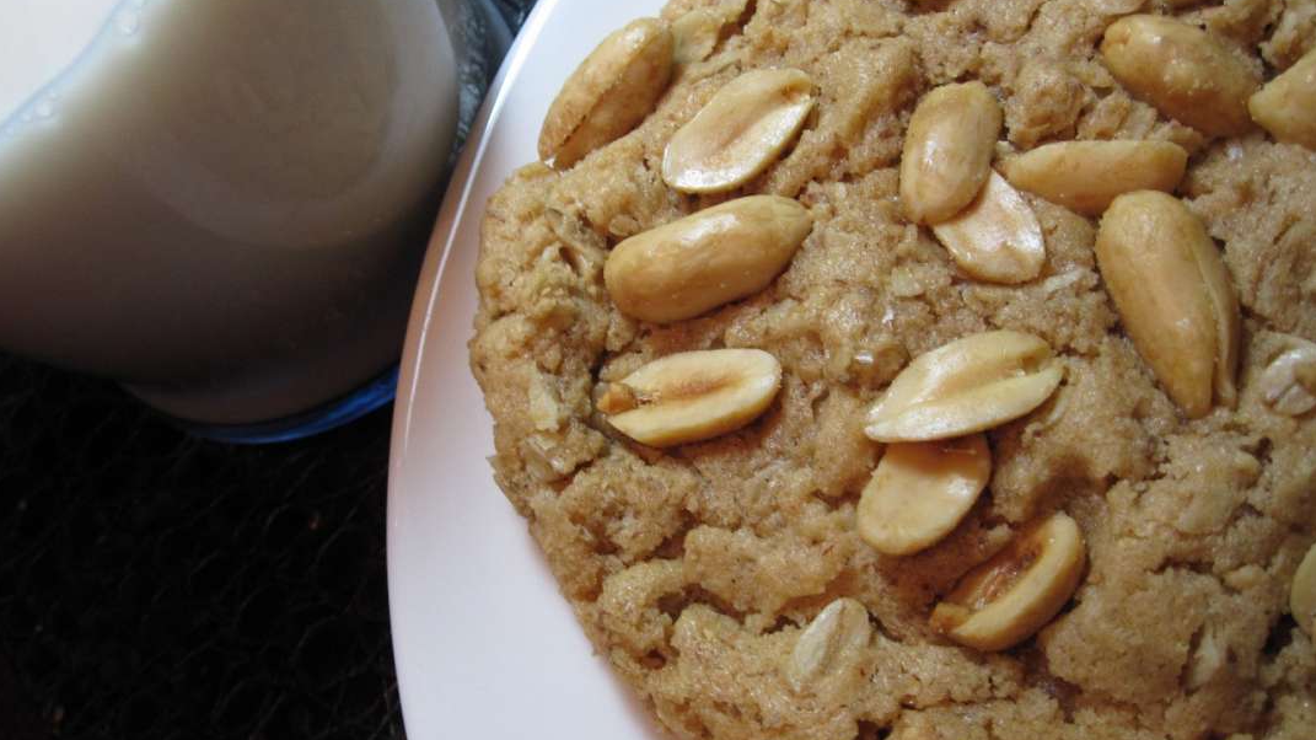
Q: Can you tell how far the split peanut half at pixel (1174, 295) is from the camera? Use centimeters. Answer in JSON.
A: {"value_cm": 13.1}
Q: Depth of the point at (906, 102) from the viewer? Use centimeters. Answer in JSON.
A: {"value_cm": 14.3}
Q: Camera distance of the point at (912, 9)? Use centimeters. Answer in JSON.
A: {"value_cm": 14.7}
